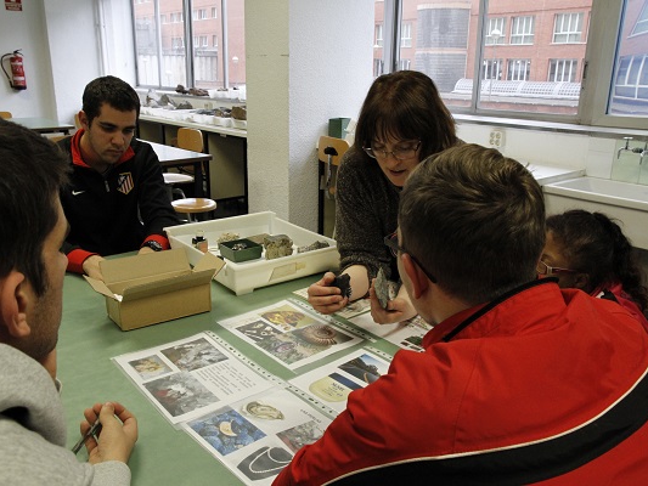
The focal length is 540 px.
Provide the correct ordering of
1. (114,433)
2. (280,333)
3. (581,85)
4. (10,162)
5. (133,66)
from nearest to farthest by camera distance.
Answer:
(10,162), (114,433), (280,333), (581,85), (133,66)

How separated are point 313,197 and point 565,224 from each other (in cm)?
255

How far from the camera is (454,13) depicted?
387 centimetres

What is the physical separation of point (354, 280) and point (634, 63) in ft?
8.23

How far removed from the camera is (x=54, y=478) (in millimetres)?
523

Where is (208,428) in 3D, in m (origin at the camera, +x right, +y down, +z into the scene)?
(-0.21, 0.33, 0.96)

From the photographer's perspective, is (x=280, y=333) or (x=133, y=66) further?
(x=133, y=66)

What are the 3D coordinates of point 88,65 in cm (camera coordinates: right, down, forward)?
(-311, -235, 706)

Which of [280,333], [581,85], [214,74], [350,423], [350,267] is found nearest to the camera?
[350,423]

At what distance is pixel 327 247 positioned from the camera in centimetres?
176

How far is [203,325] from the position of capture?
1.36 metres

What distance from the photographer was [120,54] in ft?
23.8

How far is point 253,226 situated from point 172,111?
13.3 ft

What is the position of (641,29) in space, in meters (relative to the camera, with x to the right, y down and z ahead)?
(1.75, -1.17, 2.96)

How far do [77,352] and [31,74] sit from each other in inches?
267

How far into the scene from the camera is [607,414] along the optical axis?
632 mm

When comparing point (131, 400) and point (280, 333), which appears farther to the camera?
point (280, 333)

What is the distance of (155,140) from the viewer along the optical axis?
608cm

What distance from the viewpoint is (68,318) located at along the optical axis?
138cm

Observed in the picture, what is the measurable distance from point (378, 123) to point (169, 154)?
264 centimetres

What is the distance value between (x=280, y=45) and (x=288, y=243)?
220 centimetres

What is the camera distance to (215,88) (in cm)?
616
